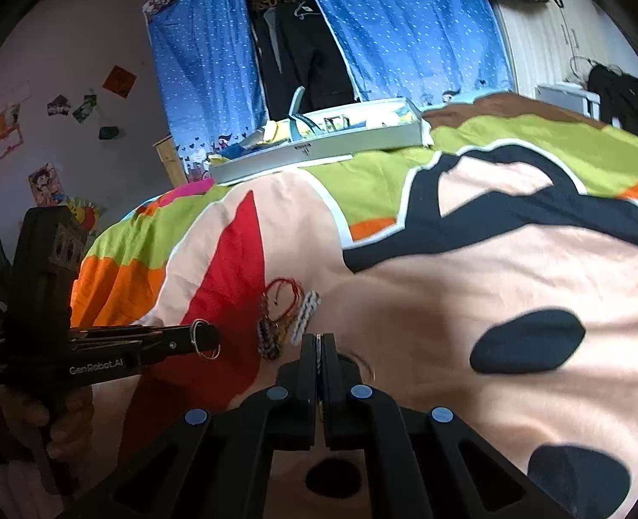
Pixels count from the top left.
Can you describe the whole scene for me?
A bed with a boldly patterned, multicoloured cover fills most of the view, with a shallow tray of assorted items at its far side. Patterned curtains hang behind it, and small pictures are stuck to the wall on the left. Black gripper parts reach in from the bottom and left, and one holds a thin ring.
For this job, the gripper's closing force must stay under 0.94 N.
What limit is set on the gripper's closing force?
The closing force must stay under 0.94 N.
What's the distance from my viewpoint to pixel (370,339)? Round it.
approx. 19 centimetres
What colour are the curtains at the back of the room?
The curtains are blue with small white spots.
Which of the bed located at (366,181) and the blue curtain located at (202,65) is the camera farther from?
the blue curtain
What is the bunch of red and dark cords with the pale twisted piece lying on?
It is lying on the colourful bedspread.
